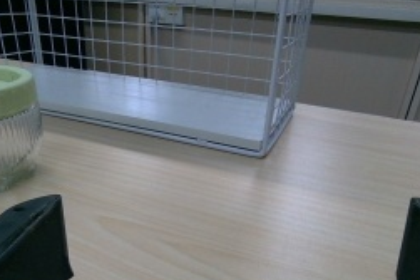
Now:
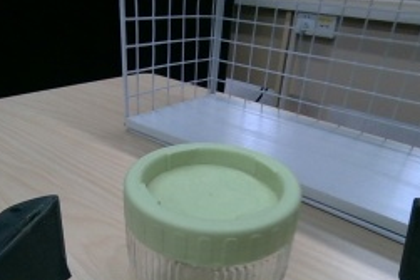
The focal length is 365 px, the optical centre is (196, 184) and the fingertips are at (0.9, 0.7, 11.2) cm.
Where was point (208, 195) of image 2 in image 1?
out of view
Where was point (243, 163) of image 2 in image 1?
[1, 75]
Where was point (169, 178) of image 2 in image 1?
out of view
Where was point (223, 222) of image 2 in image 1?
out of view
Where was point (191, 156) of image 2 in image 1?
out of view
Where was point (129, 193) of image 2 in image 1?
out of view
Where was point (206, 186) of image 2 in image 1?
out of view
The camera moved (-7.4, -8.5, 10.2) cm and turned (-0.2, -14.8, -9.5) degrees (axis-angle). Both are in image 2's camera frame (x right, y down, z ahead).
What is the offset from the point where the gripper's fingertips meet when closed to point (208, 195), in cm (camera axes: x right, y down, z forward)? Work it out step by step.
Same point in image 1: out of view, so can't triangulate
Estimated depth ≈ 16.8 cm
Right of the camera = (x − centre x) × depth ÷ focal length = (208 − 196) × 16.8 ÷ 365 = 0.6 cm
Down from the camera = (y − centre y) × depth ÷ focal length = (195 − 184) × 16.8 ÷ 365 = 0.5 cm
Offset = (right, down, depth) − fingertips = (0.6, 0.5, 16.8) − (0.9, 0.7, 11.2) = (-0.3, -0.2, 5.6) cm
Between the fingers? no
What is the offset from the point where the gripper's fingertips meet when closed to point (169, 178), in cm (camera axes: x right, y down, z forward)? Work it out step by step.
Same point in image 1: out of view, so can't triangulate
Estimated depth ≈ 18.1 cm
Right of the camera = (x − centre x) × depth ÷ focal length = (169 − 196) × 18.1 ÷ 365 = -1.3 cm
Down from the camera = (y − centre y) × depth ÷ focal length = (178 − 184) × 18.1 ÷ 365 = -0.3 cm
Offset = (right, down, depth) − fingertips = (-1.3, -0.3, 18.1) − (0.9, 0.7, 11.2) = (-2.2, -1.0, 6.9) cm
Between the fingers? no
